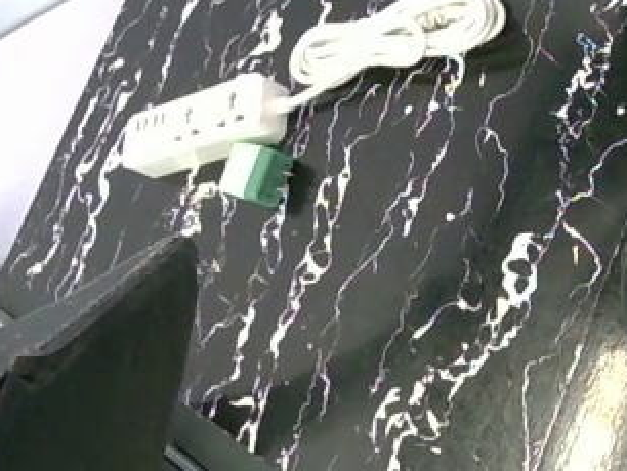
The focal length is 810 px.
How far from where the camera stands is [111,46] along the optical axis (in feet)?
2.713

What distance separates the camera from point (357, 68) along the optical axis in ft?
1.873

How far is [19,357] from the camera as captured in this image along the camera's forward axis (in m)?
0.096

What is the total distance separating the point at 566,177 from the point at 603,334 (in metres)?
0.096

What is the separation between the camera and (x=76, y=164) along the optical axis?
0.805 meters

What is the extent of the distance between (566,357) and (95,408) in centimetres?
37.5

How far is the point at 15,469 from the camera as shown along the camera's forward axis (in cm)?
8.9

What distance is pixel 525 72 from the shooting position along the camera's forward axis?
1.644 ft

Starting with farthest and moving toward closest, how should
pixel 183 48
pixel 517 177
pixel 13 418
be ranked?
1. pixel 183 48
2. pixel 517 177
3. pixel 13 418

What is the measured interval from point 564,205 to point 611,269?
0.049 metres

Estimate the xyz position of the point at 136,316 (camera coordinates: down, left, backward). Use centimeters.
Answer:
(1.1, 2.5, -12.3)

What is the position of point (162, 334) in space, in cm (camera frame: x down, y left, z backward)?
(1.6, 2.4, -13.5)

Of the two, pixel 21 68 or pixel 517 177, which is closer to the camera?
pixel 517 177

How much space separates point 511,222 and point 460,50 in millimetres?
125

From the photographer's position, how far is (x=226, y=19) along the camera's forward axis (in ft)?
2.356

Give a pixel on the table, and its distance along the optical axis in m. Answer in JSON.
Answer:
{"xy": [408, 449], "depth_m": 0.492}

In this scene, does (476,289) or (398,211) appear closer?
(476,289)

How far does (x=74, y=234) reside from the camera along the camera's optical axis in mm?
775
